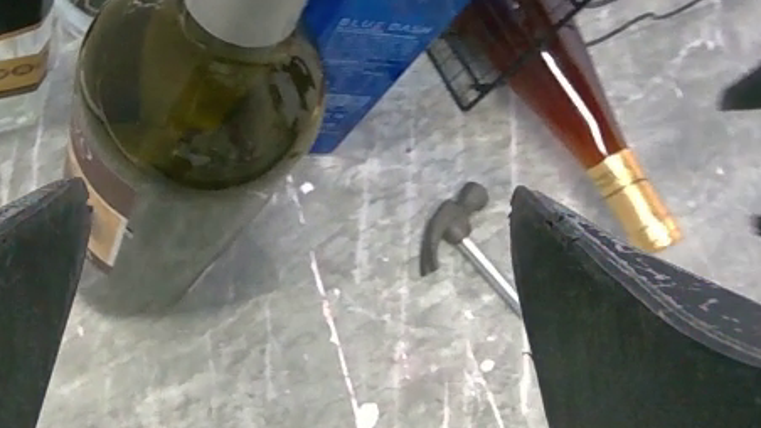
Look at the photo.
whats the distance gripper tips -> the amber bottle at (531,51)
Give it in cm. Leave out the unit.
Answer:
33.7
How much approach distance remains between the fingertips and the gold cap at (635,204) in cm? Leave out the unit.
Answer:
15.5
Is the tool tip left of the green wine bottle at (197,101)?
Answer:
No.
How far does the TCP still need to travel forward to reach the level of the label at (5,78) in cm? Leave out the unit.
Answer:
13.3
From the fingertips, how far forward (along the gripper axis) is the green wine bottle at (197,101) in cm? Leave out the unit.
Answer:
3.9
